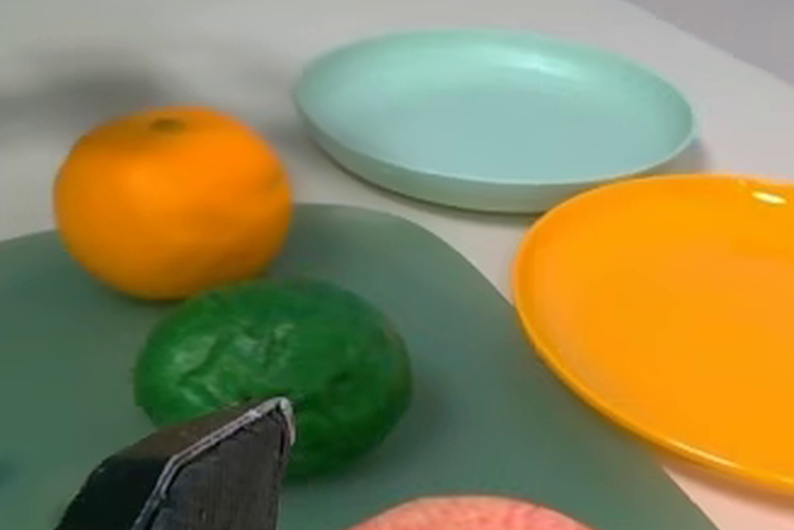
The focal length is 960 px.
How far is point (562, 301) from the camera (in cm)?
35.1
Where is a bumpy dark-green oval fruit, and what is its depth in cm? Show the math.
Location: (306, 342)
Endpoints: (160, 322), (400, 413)
Size in the image = √((400 - 160)² + (413 - 322)²) = 257 px
Real size ≈ 6.9 cm
Distance from the camera = focal length × real size / size in the image = 960 × 6.9 / 257 = 25.8 cm
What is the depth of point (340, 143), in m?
0.426
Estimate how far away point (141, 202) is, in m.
0.301
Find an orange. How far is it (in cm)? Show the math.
Location: (170, 197)
Endpoints: (61, 232), (283, 172)
Size in the image = √((283 - 61)² + (232 - 172)²) = 230 px
Real size ≈ 7.4 cm
Distance from the camera = focal length × real size / size in the image = 960 × 7.4 / 230 = 30.9 cm
